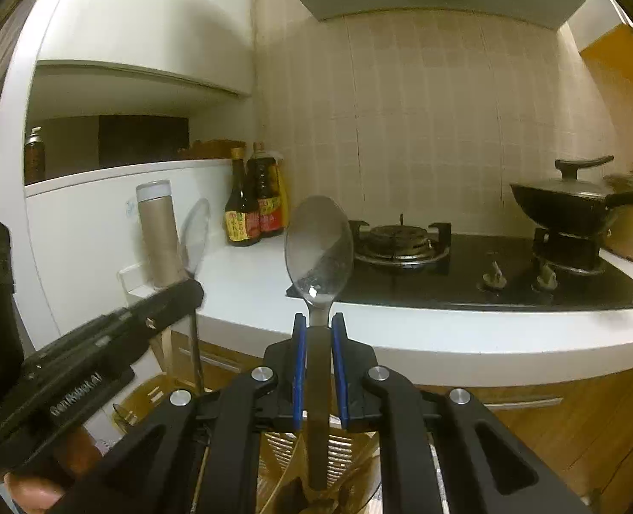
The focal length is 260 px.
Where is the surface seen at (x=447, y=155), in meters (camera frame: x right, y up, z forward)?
(0.378, 0.295, 0.658)

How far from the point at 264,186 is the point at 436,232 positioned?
19.28 inches

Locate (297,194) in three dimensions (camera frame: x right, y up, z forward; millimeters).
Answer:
(-63, 210, 864)

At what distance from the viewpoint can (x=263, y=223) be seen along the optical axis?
74.0 centimetres

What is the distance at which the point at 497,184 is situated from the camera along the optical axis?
62.3 cm

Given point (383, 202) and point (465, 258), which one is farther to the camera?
point (383, 202)

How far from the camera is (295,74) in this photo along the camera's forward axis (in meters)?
0.734

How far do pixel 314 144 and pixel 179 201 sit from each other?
1.496ft

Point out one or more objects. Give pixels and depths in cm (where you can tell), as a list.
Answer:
- slotted utensil holder (340,452)
- sauce bottles (254,195): 71.3 cm

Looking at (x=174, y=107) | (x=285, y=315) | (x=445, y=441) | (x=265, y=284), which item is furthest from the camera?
(x=174, y=107)

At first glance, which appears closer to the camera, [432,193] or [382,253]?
[382,253]

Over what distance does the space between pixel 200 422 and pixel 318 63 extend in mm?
935

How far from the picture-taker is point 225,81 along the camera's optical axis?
0.658m

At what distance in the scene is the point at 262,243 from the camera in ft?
2.338

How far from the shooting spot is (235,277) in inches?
18.61

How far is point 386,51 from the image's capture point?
24.04 inches

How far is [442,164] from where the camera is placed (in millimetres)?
671

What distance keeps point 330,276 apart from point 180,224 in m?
0.567
